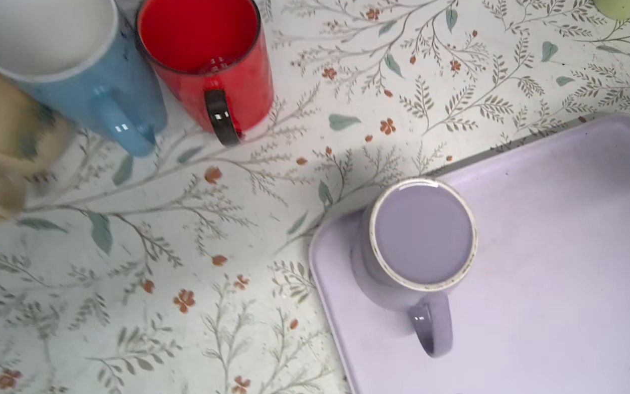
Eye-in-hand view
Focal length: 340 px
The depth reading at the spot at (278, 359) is 10.8 inches.
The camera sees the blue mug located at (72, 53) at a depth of 12.5 inches.
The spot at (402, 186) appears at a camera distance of 8.8 inches.
